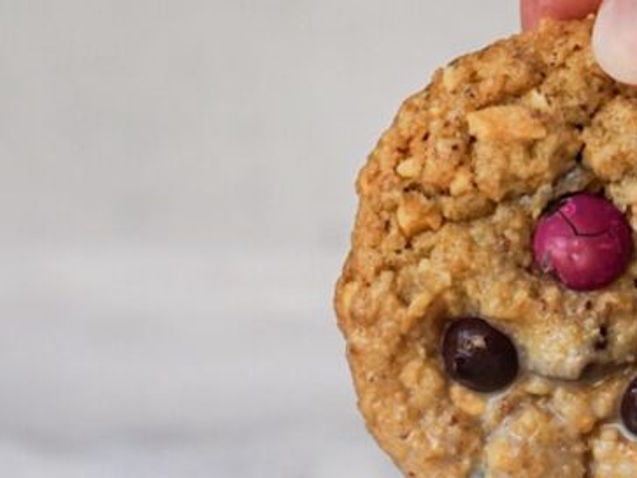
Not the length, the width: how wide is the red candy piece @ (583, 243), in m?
0.012m
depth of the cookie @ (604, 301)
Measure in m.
0.415m
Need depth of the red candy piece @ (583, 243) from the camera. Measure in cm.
41.2cm
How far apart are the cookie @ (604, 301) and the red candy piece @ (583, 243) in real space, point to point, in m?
0.008m
